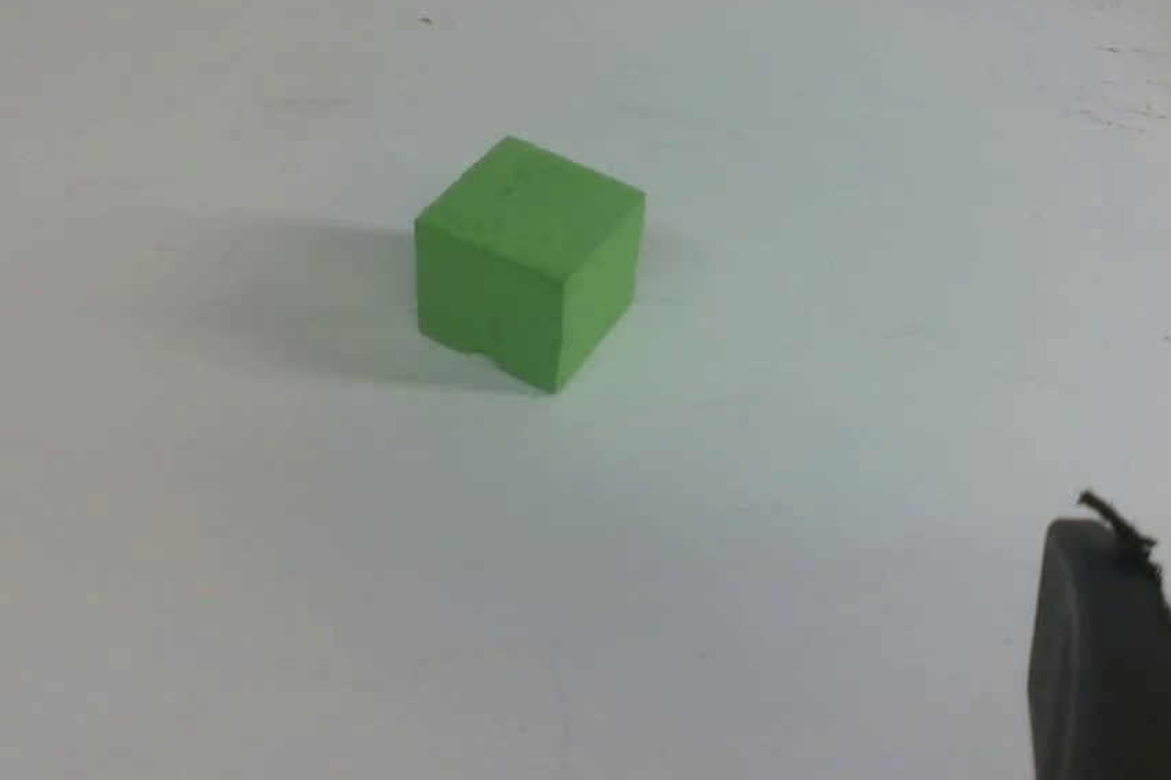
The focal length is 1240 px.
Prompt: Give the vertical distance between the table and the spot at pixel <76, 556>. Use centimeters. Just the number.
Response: 0.0

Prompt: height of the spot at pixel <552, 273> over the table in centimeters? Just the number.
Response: 3.5

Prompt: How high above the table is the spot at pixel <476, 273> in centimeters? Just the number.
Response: 2.8

